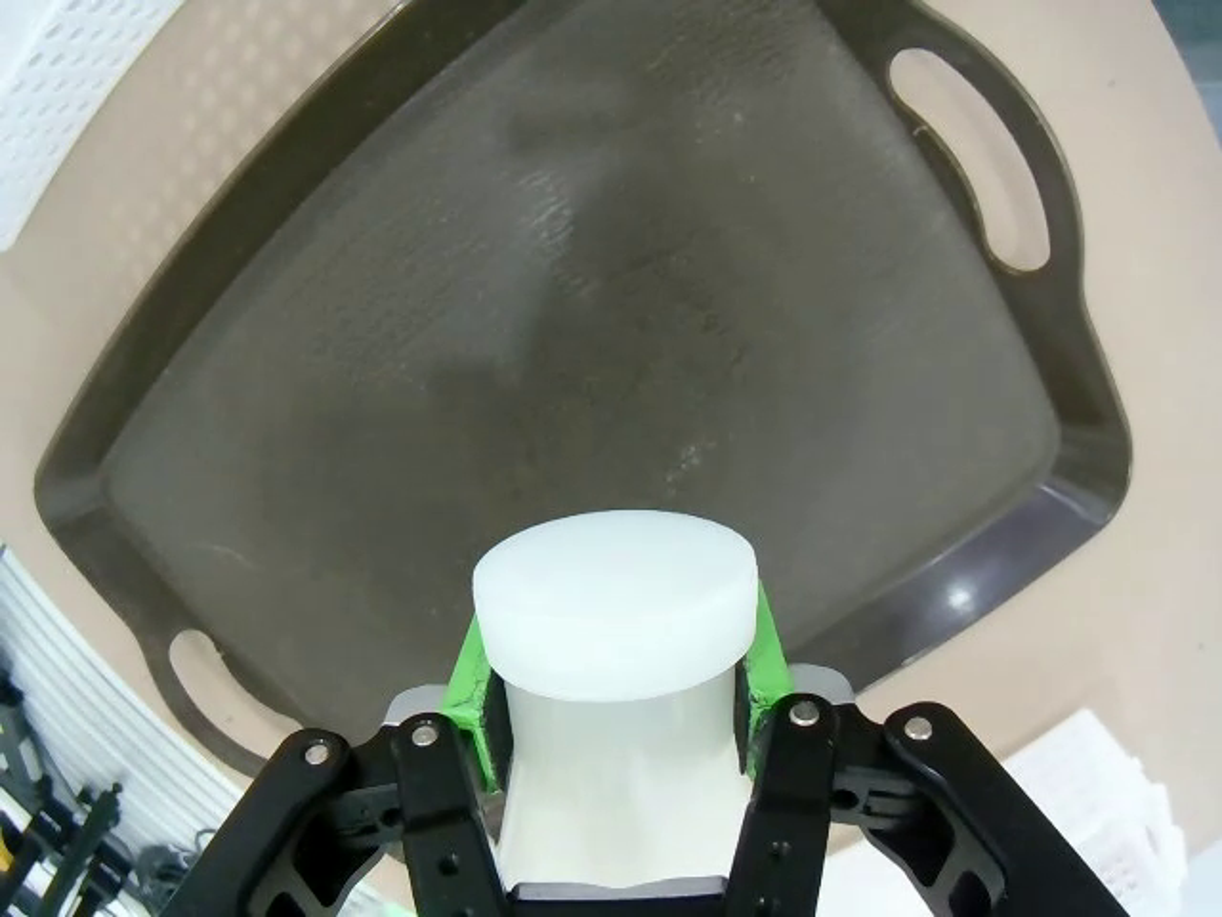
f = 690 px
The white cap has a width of 4.8 cm.
